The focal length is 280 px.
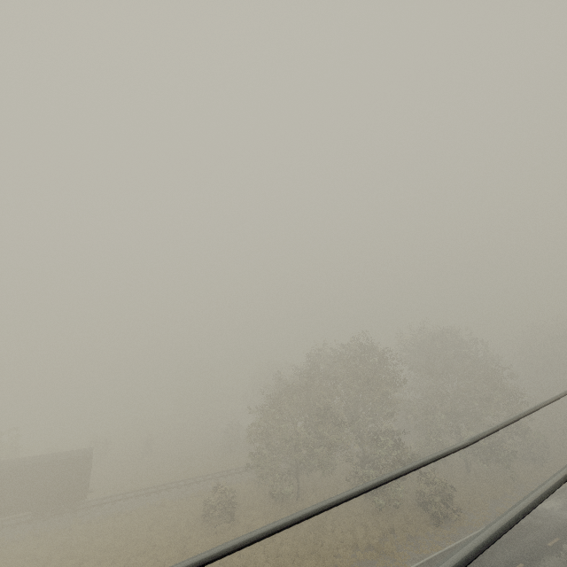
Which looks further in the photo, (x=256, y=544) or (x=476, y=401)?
(x=476, y=401)

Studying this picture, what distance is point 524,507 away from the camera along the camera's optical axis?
1.64m

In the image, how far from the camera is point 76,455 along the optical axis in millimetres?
27000

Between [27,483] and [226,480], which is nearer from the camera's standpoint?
[27,483]

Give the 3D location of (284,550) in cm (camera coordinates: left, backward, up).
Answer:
(-9, -1980, -1865)

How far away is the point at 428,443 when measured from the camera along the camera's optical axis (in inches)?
1243

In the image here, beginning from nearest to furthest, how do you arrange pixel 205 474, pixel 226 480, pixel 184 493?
pixel 184 493
pixel 226 480
pixel 205 474

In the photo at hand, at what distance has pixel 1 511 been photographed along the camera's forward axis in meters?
23.5

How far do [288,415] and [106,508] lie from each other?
63.0ft

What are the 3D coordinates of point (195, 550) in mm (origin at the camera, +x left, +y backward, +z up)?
(6340, -20391, -19212)

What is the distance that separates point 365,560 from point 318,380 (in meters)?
13.5

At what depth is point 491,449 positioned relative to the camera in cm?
2852

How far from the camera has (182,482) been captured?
32656 millimetres

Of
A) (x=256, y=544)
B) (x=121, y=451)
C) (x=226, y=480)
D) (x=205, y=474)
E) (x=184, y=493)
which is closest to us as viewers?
(x=256, y=544)

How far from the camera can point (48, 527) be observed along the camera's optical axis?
2402cm

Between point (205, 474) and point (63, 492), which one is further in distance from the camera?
point (205, 474)
